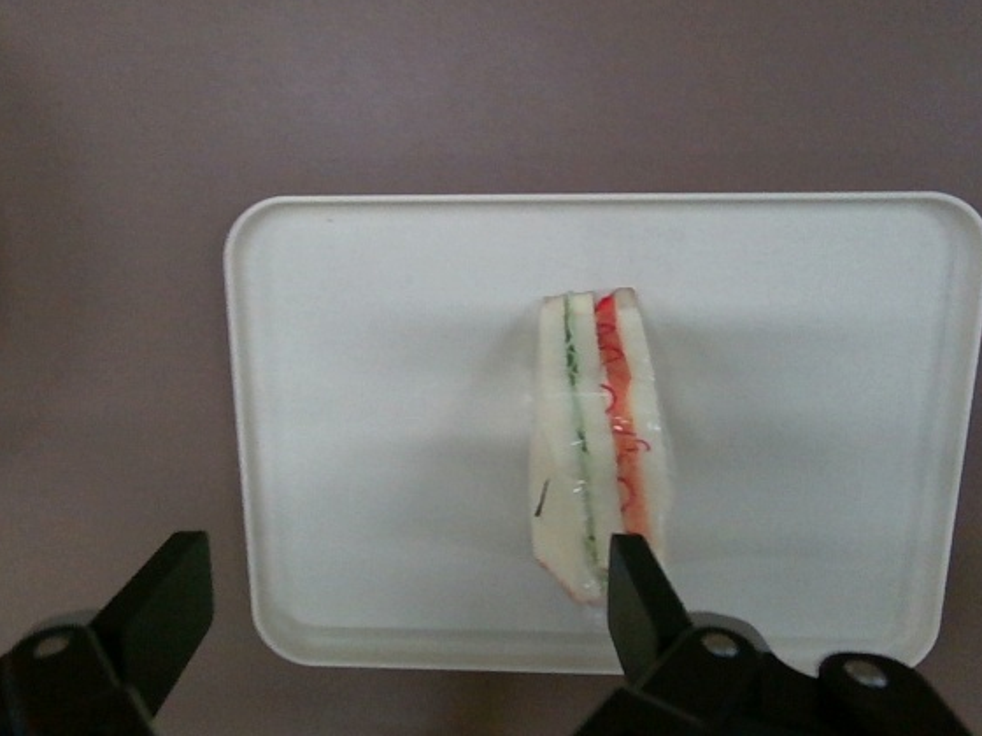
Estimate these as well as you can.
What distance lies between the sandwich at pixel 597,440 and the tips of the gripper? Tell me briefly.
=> The gap from the gripper tips to the sandwich at pixel 597,440 is around 5.8 inches.
